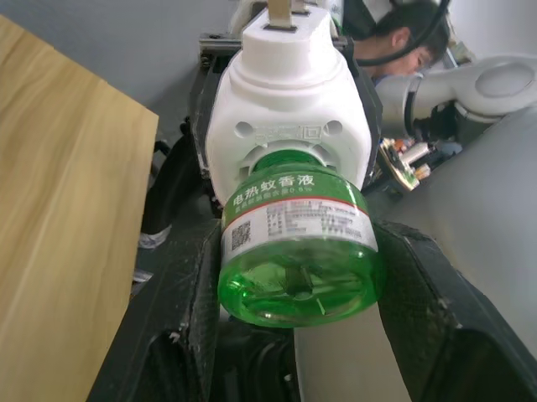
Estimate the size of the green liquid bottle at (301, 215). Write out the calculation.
Physical size ≈ 4.9 cm
Opposite edges: (301, 152), (301, 326)
Size in the image = 326 − 152 = 174 px
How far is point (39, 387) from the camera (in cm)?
25.8
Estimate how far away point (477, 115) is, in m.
0.277
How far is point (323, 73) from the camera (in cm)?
9.3
